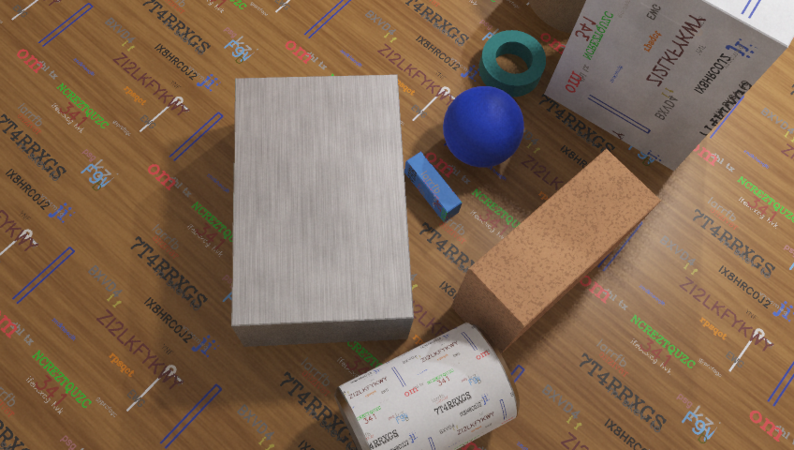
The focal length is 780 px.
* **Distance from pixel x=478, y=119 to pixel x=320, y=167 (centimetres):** 12.7
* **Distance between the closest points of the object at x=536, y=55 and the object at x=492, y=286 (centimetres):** 10.4
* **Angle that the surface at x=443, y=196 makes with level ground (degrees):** 1
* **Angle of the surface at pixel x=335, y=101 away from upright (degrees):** 90
